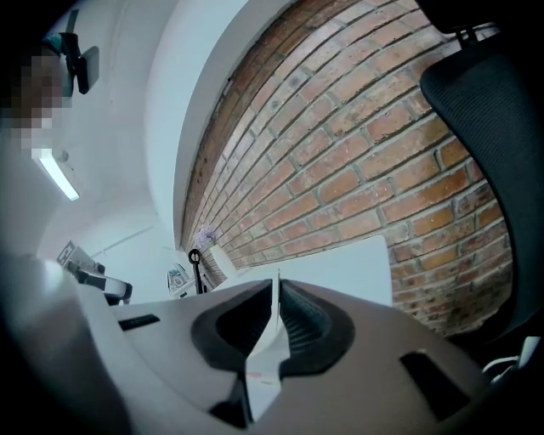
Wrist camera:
Okay, point (184, 281) versus point (255, 275): which one's closer to the camera?

Point (255, 275), it seems.

Quick check: how far is point (162, 149) from point (372, 280)?

That's roughly 120.9 centimetres.

Say the depth of point (372, 280).

Maybe 18.0 centimetres.

What's the distance to point (239, 220) from the camera position?

Approximately 62.5 centimetres.

Compute the norm of the vector from point (255, 275) to point (239, 220).

Estimated: 27.6 centimetres.

Give me the range from the camera to point (359, 251).

Approximately 28.0 centimetres.

Which sits in front relative to the camera, point (162, 149) or point (185, 149)?

Point (185, 149) sits closer.

